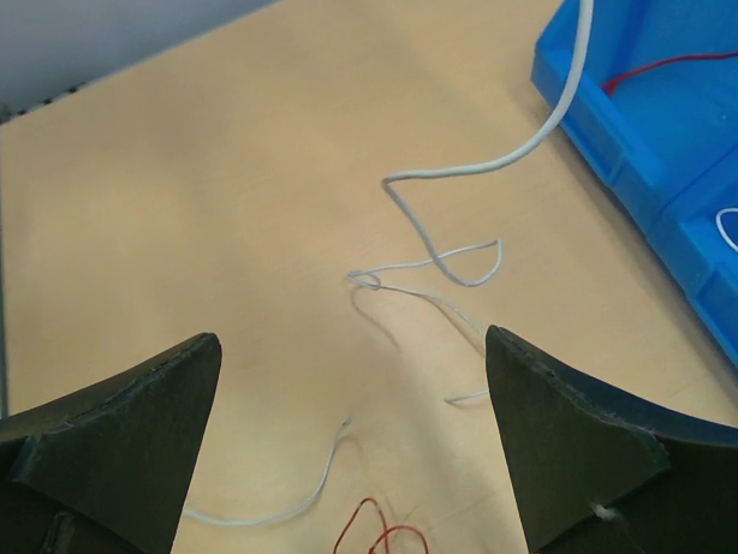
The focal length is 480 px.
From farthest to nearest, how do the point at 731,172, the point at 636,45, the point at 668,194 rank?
the point at 636,45, the point at 668,194, the point at 731,172

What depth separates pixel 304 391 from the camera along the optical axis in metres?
0.298

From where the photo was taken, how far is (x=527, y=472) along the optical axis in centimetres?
11.1

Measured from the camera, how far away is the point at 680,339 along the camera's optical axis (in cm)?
27.4

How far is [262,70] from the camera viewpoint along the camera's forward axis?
463mm

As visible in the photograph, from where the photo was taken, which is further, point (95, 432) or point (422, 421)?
point (422, 421)

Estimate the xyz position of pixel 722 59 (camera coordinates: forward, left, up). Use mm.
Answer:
(366, -274, 169)

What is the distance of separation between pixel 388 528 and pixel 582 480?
19.9cm

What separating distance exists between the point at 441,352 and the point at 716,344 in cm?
15.7

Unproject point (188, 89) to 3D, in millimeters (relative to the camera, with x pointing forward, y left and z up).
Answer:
(468, 179, 186)

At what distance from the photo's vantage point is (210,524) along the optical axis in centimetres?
26.8

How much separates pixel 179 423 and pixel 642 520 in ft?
0.322

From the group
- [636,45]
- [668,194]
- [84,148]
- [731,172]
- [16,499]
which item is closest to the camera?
[16,499]

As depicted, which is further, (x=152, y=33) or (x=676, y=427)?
(x=152, y=33)

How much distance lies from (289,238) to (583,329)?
0.695ft

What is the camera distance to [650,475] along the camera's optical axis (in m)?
0.061

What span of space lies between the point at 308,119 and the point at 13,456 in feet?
1.279

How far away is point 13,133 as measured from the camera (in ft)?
1.573

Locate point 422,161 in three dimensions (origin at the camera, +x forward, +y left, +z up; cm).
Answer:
(37.2, -4.2, 9.0)

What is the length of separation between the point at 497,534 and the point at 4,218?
471mm

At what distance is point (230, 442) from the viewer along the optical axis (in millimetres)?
289

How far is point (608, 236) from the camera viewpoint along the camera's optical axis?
1.032ft
